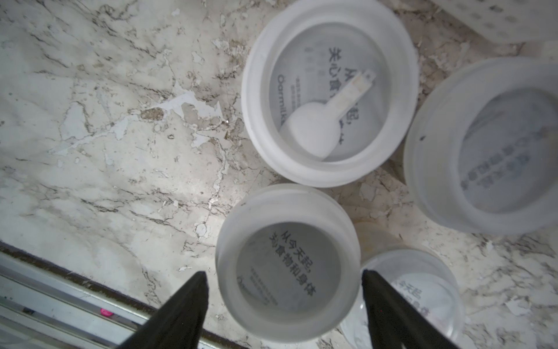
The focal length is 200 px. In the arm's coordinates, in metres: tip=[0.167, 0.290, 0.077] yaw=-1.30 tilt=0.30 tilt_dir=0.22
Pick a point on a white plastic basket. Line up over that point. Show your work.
White plastic basket: at (506, 21)
Where the gripper would land: (280, 223)
Error right in the picture ≈ 0.153 m
Error up in the picture ≈ 0.139 m
Picture right, in the arm's axes = (cos(yaw), sin(yaw)) = (cos(-1.30), sin(-1.30)) = (0.267, -0.964)
Picture up, in the arm's axes = (-sin(yaw), cos(yaw)) = (0.964, 0.267)
Move = error right × picture right + error up × picture up = 0.153 × (0.267, -0.964) + 0.139 × (0.964, 0.267) = (0.175, -0.110) m
New position = tip + move = (0.167, 0.290) + (0.175, -0.110) = (0.342, 0.180) m
Distance to move = √(0.175² + (-0.110)²) = 0.207 m
Lined up already (within 0.02 m)? 0.207 ≥ 0.02, so no
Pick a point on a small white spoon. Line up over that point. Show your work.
Small white spoon: at (311, 130)
Where the gripper would land: (280, 223)
Error right in the picture ≈ 0.012 m
Error up in the picture ≈ 0.068 m
Picture right, in the arm's axes = (cos(yaw), sin(yaw)) = (cos(-1.30), sin(-1.30)) = (0.267, -0.964)
Picture up, in the arm's axes = (-sin(yaw), cos(yaw)) = (0.964, 0.267)
Move = error right × picture right + error up × picture up = 0.012 × (0.267, -0.964) + 0.068 × (0.964, 0.267) = (0.069, 0.007) m
New position = tip + move = (0.167, 0.290) + (0.069, 0.007) = (0.236, 0.297) m
Distance to move = √(0.069² + 0.007²) = 0.069 m
Lined up already (within 0.02 m)? 0.069 ≥ 0.02, so no
